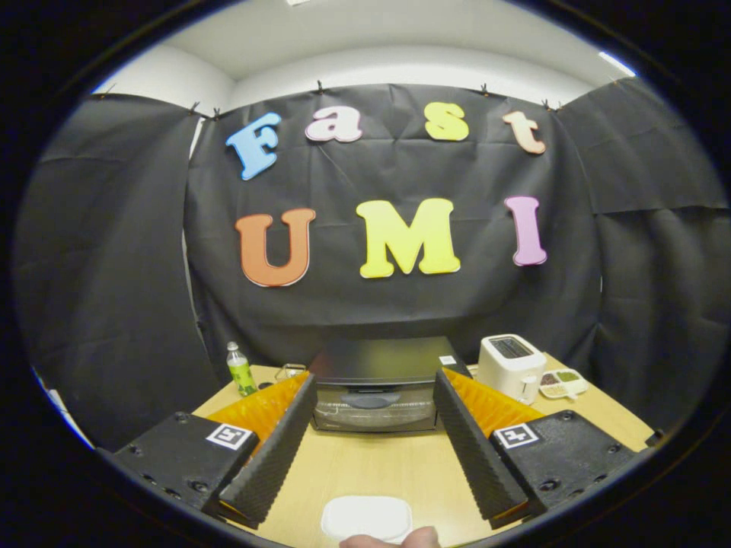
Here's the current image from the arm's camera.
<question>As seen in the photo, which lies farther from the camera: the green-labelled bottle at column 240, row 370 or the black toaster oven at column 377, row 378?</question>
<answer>green-labelled bottle</answer>
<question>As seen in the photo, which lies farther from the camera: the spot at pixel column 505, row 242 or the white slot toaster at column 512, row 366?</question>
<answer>spot at pixel column 505, row 242</answer>
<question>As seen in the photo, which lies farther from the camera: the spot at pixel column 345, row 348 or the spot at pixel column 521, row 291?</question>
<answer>spot at pixel column 521, row 291</answer>
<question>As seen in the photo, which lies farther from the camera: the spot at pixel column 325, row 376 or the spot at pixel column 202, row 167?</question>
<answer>spot at pixel column 202, row 167</answer>
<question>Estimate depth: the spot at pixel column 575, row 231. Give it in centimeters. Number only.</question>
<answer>77.8</answer>
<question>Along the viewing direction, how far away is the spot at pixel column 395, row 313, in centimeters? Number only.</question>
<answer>82.9</answer>
